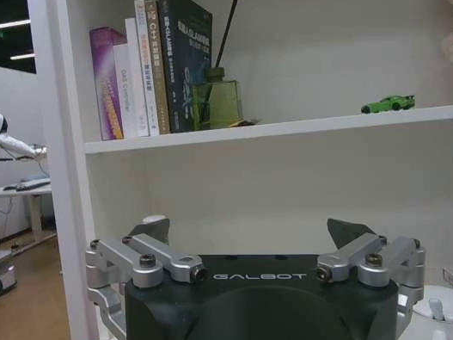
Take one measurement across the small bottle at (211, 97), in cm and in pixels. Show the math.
Real size ≈ 8.9 cm
Opposite edges: (192, 100), (239, 95)
Size in the image = √((239 − 192)² + (100 − 95)²) = 47 px
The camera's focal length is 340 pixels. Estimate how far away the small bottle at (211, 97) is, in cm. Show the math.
Depth = focal length × real size / size in the image = 340 × 8.9 / 47 = 64.4 cm
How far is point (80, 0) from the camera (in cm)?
59.2
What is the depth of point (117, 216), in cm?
65.1
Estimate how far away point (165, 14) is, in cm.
57.9
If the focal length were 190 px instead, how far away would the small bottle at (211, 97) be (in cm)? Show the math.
Depth = focal length × real size / size in the image = 190 × 8.9 / 47 = 36.0 cm
